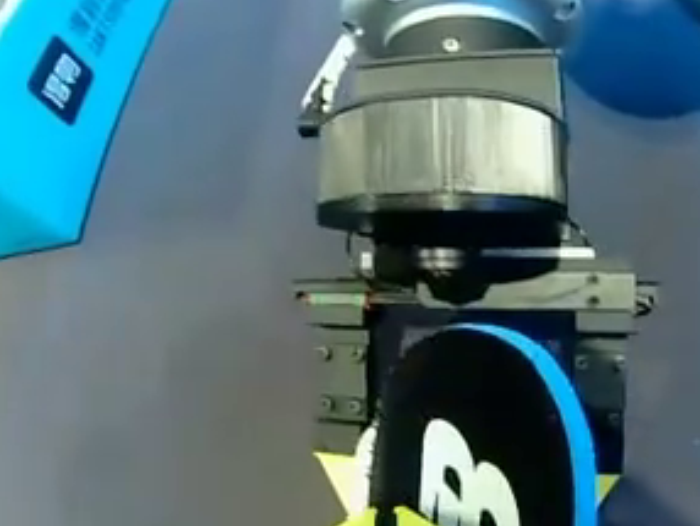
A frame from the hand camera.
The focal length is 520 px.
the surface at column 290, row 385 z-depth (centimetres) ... 26
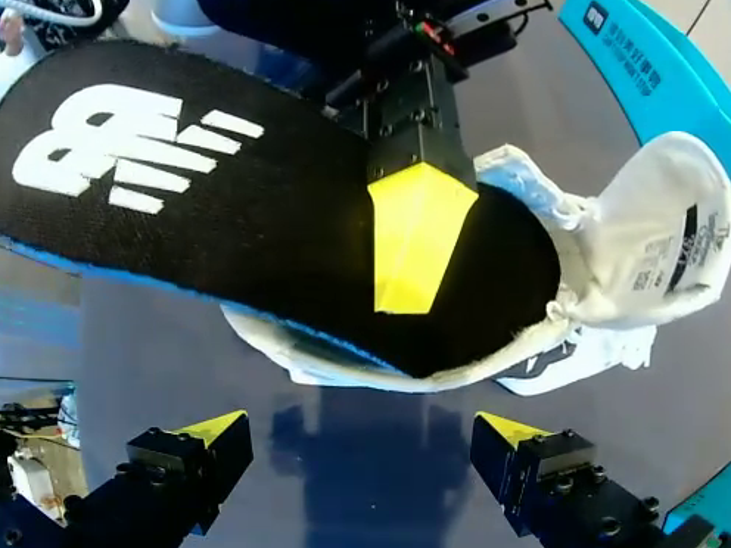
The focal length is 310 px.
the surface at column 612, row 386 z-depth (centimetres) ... 18
